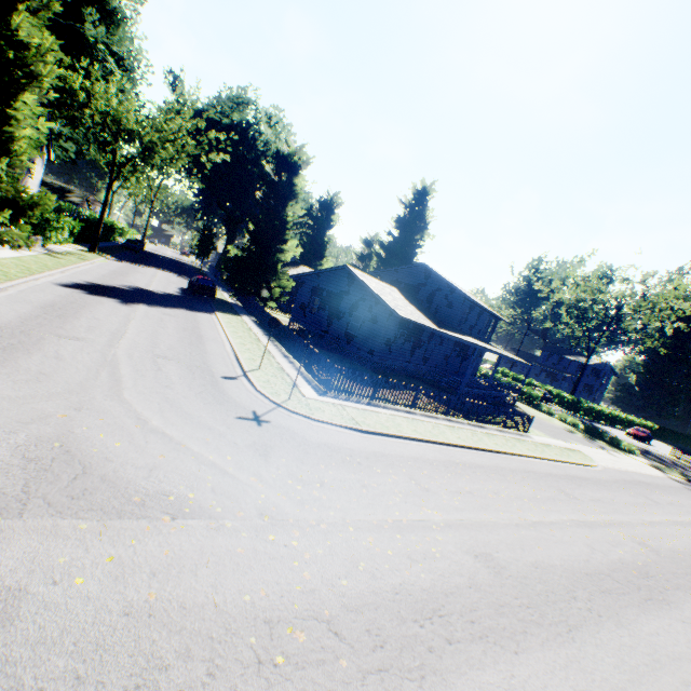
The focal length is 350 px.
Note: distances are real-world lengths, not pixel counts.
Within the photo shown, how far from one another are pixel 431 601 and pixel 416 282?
1244 inches

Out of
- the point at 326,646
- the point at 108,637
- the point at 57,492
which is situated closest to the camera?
the point at 108,637

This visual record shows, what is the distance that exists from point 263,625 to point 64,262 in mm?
26617

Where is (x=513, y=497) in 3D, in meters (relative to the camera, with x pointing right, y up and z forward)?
(5.47, -4.94, 11.25)

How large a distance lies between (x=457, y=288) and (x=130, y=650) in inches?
1242

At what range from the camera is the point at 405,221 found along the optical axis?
2080 inches

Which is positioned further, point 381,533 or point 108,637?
point 381,533

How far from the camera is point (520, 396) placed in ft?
133

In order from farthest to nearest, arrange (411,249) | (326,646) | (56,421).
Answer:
(411,249)
(56,421)
(326,646)

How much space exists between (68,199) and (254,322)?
5770cm

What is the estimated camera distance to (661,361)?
242 ft

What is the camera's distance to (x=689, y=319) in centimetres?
7038

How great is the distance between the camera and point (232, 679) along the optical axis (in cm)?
363

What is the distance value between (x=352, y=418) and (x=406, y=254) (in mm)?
44063

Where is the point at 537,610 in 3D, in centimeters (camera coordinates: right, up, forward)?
(353, -488, 636)

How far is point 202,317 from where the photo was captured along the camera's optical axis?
2170 centimetres

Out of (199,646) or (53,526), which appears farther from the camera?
(53,526)

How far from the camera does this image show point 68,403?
24.3 ft

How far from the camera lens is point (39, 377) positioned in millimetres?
8000

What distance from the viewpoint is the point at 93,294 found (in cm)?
1759

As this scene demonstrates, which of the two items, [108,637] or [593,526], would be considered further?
[593,526]

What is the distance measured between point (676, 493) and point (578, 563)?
759 inches

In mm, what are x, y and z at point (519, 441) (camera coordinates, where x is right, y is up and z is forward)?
(9755, -5345, 19328)
